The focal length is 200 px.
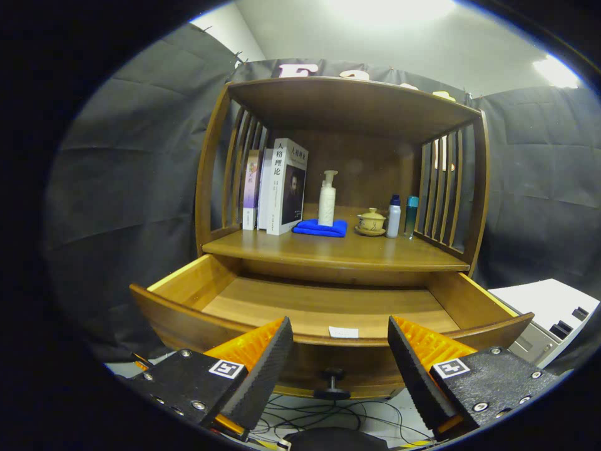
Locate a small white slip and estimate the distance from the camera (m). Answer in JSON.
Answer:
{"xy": [342, 332], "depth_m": 0.284}

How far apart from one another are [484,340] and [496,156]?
1284 mm

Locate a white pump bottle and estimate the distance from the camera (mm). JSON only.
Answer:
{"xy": [327, 200], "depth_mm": 555}

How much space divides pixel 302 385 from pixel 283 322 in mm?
134

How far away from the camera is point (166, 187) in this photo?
0.766 m

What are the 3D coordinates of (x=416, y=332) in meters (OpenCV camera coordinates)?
(0.069, 0.077, 0.096)

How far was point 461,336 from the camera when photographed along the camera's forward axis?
0.124 meters

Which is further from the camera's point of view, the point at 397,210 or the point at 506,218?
the point at 506,218

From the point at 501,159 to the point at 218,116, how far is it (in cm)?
137.2

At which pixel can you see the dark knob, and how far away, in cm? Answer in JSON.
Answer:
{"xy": [332, 383], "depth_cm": 14.4}

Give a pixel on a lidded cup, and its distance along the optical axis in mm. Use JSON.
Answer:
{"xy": [371, 222], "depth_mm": 522}

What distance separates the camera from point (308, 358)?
152 mm

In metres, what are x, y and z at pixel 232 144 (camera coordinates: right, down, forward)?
(-0.163, -0.210, 0.418)

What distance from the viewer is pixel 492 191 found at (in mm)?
770

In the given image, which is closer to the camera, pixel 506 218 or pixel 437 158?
pixel 437 158

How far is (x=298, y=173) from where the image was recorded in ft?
1.850

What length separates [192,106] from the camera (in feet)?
2.491

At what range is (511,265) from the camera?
61.2 centimetres

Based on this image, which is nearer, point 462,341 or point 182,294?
point 462,341

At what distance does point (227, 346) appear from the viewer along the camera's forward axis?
9.5 centimetres

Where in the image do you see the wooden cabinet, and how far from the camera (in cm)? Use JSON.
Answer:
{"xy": [342, 103], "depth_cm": 38.4}

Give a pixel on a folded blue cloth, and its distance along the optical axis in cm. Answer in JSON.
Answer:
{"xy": [320, 228], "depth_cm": 51.8}

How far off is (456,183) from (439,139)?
0.204 metres
